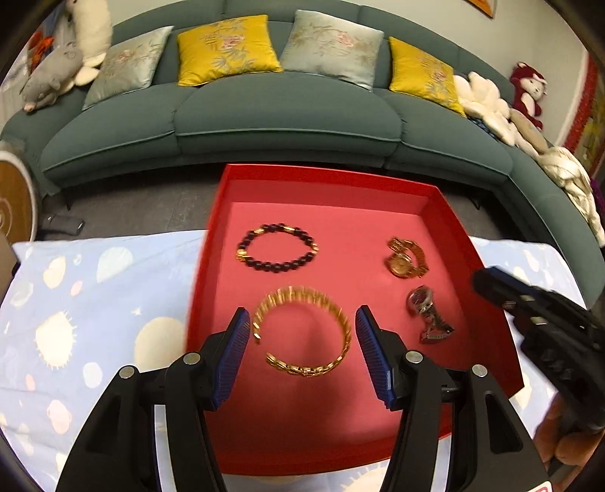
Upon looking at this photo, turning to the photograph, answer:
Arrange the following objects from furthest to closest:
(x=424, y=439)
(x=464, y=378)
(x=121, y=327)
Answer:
(x=121, y=327), (x=464, y=378), (x=424, y=439)

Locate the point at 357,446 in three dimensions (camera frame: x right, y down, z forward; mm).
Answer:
(37, 133, 118)

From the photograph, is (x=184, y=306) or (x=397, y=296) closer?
(x=184, y=306)

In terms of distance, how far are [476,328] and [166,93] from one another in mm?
988

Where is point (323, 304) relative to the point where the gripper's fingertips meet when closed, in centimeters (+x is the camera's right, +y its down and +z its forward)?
(1.5, 0.3, 4.4)

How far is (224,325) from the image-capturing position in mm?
164

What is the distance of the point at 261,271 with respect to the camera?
0.651 feet

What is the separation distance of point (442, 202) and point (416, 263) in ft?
0.267

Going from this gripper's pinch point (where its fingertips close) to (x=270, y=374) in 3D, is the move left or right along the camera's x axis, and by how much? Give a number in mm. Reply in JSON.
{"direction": "left", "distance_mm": 23}

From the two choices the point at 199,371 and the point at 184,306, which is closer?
the point at 199,371

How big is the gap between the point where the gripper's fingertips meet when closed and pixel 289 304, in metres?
0.054

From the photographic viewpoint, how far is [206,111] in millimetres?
533

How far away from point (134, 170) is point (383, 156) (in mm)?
870

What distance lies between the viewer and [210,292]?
6.33 inches

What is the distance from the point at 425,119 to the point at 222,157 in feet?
2.347

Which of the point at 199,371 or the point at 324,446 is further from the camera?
the point at 324,446

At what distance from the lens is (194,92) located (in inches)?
23.27

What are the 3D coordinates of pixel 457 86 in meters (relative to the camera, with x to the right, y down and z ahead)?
(0.846, -0.924, 0.829)

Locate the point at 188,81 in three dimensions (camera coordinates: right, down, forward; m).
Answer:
(-0.447, -0.670, 0.639)

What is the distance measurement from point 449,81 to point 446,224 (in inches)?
45.83

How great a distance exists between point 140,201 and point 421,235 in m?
0.973

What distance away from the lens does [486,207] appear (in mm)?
1062

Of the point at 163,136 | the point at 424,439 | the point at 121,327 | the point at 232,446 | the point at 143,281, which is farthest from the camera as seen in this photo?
the point at 163,136

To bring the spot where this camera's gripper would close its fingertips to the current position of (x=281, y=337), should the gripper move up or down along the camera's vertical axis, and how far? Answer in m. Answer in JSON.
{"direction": "down", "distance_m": 0.026}

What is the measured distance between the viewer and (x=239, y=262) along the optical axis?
0.200 m

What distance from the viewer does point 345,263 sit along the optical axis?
8.50 inches

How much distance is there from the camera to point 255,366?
149 mm
